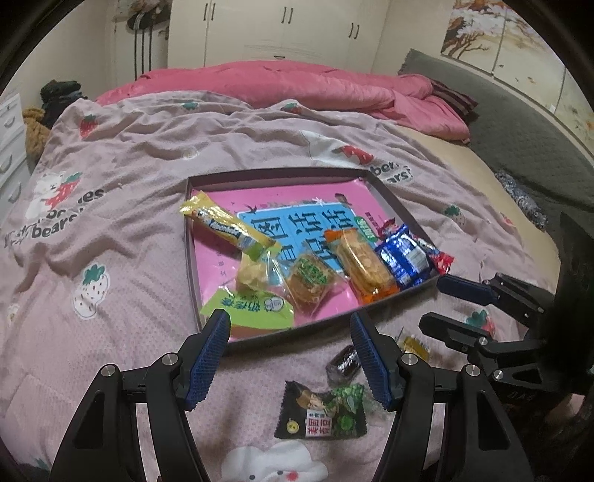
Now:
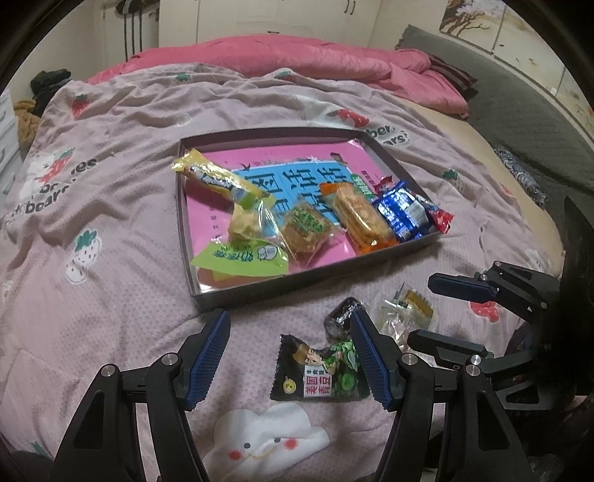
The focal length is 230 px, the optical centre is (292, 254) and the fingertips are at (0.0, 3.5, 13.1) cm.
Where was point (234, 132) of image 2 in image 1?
[241, 172]
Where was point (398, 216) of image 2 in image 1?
[399, 262]
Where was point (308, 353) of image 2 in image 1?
[311, 398]
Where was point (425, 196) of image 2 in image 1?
[426, 239]
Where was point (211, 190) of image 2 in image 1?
[218, 236]
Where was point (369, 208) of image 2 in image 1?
[372, 256]
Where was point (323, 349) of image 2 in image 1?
[324, 393]
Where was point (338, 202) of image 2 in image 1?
[342, 250]
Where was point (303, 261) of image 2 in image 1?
[307, 311]
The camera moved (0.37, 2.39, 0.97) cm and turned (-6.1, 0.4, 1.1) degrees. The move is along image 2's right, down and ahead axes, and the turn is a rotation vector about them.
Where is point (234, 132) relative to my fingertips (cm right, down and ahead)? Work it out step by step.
Match in image 1: (241, 172)
Lens distortion: too large to triangulate
Depth by eye: about 28.0 cm
Right of the camera: about -8.1 cm
Down from the camera: about -16.9 cm
Offset = (right, down, depth) - fingertips = (-8.1, -16.9, 28.0) - (0.0, 3.5, 13.1) = (-8.1, -20.4, 14.9) cm
Between the fingers? no
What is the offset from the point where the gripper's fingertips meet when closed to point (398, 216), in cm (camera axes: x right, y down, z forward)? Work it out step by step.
Match in image 1: (399, 262)
Lens distortion: too large to triangulate
Depth by eye: about 23.9 cm
Right of the camera: about 12.0 cm
Down from the camera: about -4.3 cm
Offset = (right, down, depth) - fingertips = (12.0, -4.3, 23.9) - (0.0, 3.5, 13.1) = (12.0, -7.8, 10.8) cm
Between the fingers? no
